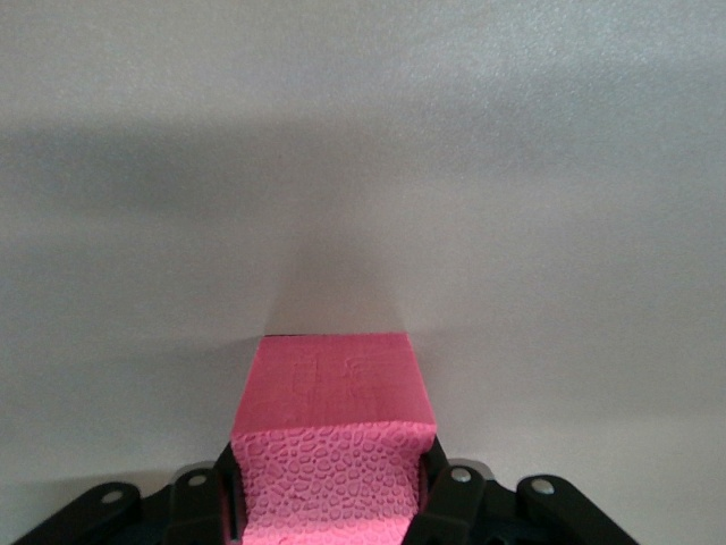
Say the depth of the small red foam cube at (329, 453). Use cm.

about 12.2 cm

Tell me the distance from the camera to the point at (420, 111). Use cm.

about 14.7 cm

Give me the range from the camera to the point at (512, 488). Use cm.

about 20.9 cm

